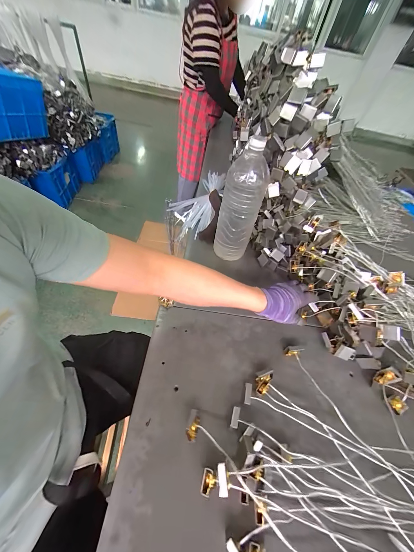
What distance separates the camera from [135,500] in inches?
12.70

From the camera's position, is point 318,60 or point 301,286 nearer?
point 301,286

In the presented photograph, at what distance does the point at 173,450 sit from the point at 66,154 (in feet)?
6.960

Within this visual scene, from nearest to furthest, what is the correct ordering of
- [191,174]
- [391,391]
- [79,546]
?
[79,546], [391,391], [191,174]

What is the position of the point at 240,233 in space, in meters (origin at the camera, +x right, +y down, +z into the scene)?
(0.087, -0.111, 0.551)

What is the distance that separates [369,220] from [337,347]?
0.555m

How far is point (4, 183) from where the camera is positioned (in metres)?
0.200

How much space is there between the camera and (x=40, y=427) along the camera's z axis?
0.256 meters

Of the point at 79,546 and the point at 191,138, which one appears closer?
the point at 79,546

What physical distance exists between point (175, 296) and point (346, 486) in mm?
404

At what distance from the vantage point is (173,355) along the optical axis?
0.459 meters

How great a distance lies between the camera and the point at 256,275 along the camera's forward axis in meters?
0.665

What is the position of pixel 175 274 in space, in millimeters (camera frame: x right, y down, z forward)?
(-54, -3, 366)

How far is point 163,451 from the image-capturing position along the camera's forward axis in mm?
357

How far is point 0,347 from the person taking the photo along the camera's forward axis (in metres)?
0.199

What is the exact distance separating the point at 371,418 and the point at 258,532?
30.3 centimetres

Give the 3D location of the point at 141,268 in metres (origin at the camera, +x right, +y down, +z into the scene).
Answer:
(-0.105, -0.012, 0.338)

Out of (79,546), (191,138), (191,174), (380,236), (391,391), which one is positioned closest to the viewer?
(79,546)

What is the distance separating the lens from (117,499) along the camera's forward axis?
322 millimetres

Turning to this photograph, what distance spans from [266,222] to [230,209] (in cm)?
12.1

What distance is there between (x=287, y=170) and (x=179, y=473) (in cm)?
65.0

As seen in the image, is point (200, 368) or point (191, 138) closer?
point (200, 368)

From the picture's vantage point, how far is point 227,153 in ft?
4.309
